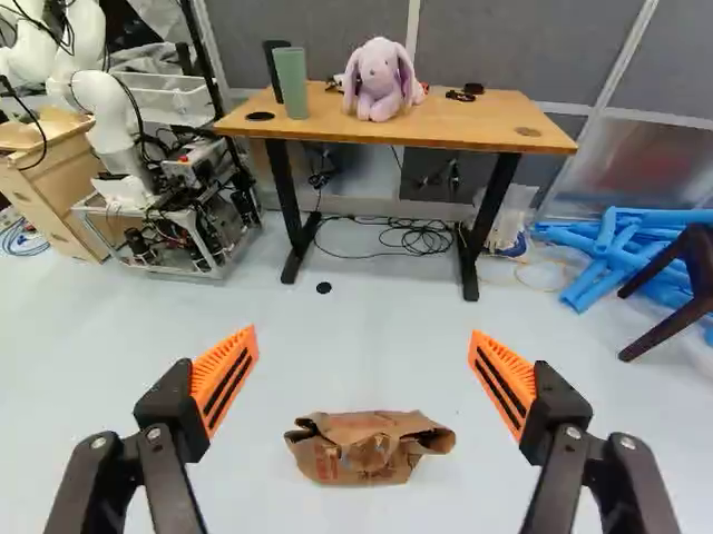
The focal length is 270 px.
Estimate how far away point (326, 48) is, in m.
1.13
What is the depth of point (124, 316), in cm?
113.2
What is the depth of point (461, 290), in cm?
128.8
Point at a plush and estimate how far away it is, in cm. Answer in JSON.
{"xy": [380, 81], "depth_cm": 77.0}
